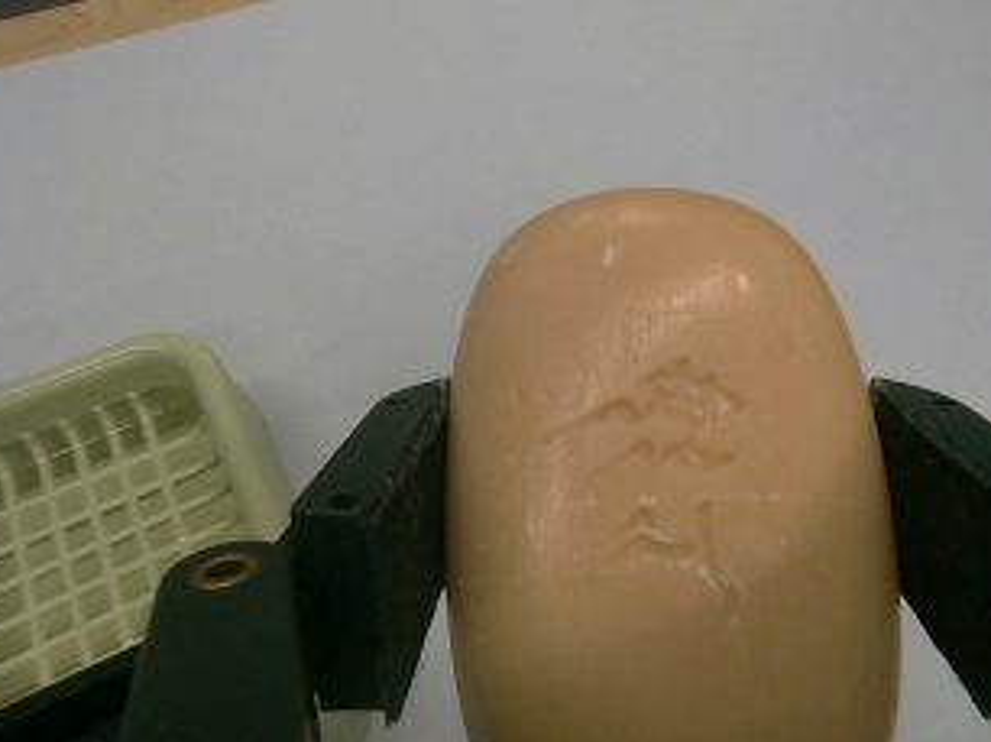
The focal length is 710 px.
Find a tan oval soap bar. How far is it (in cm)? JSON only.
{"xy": [675, 565], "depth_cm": 7.5}
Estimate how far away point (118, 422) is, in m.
0.194
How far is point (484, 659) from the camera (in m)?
0.077
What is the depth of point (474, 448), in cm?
8.5
